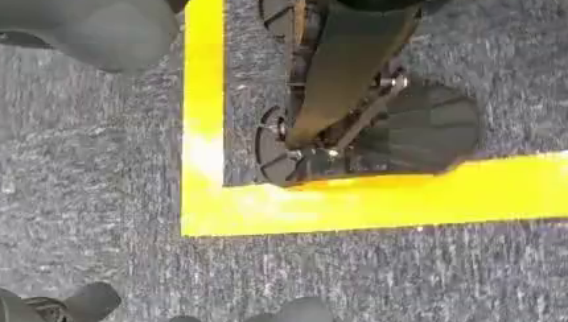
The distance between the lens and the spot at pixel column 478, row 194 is 621 mm.
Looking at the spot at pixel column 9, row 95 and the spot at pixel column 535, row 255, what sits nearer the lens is the spot at pixel column 535, row 255.
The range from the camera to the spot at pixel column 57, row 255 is 821 mm.
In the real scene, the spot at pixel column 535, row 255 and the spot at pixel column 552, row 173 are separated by 80 mm, point to point.
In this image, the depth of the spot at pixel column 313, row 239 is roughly 676 mm.
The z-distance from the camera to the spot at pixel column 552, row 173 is 600 mm.
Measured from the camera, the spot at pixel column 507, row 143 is 621 mm away.
